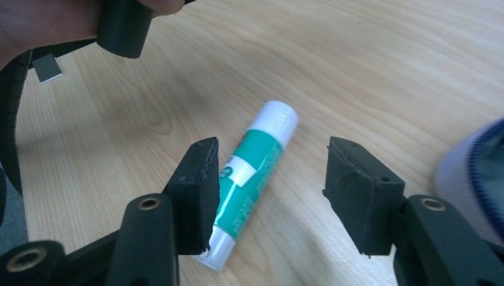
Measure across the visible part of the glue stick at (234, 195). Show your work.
Actual size ≈ 9.6 cm
Edge pixels: (200, 261), (283, 103)
Size in the image = √((283 - 200)² + (261 - 103)²) = 178 px
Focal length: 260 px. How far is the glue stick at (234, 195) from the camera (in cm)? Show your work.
Depth = focal length × actual size / size in the image = 260 × 9.6 / 178 = 14.0 cm
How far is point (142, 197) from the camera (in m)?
0.068
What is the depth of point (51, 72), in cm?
25.5
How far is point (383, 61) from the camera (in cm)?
21.0
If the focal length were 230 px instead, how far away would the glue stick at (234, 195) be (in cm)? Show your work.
Depth = focal length × actual size / size in the image = 230 × 9.6 / 178 = 12.4 cm
